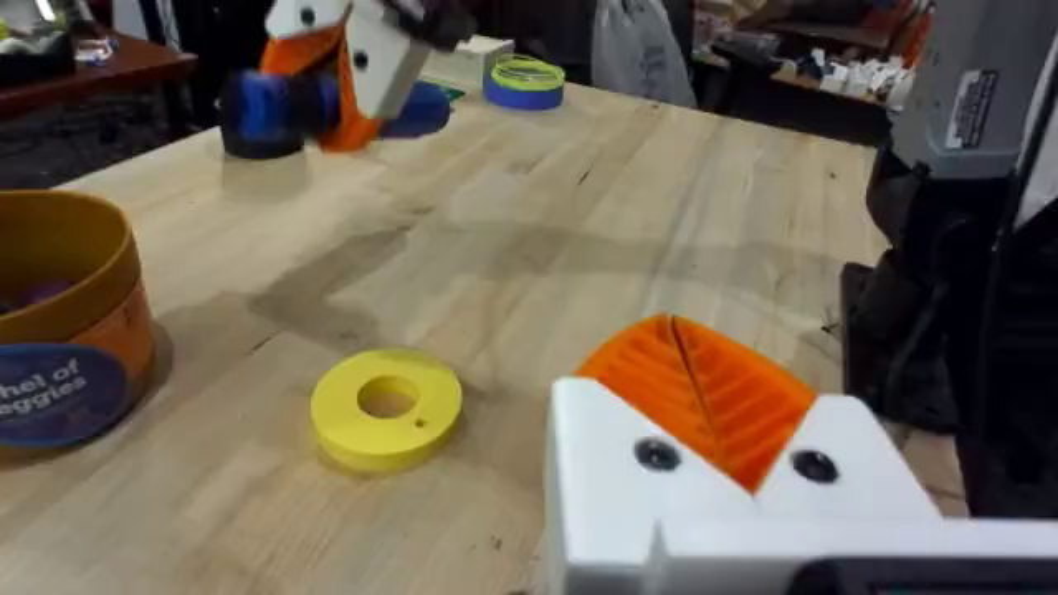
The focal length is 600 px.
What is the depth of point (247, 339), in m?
0.42
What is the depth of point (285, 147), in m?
0.66
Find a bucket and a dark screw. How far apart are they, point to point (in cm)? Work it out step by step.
Bucket: at (75, 313), depth ~ 29.4 cm
Dark screw: at (655, 455), depth ~ 11.8 cm
Offset across the image ~ 24.7 cm
Depth offset = 29.4 - 11.8 = 17.6 cm
Distance = sqrt(offset across the image**2 + depth offset**2) = sqrt(24.7**2 + 17.6**2) = 30.3 cm
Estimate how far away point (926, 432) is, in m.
0.40
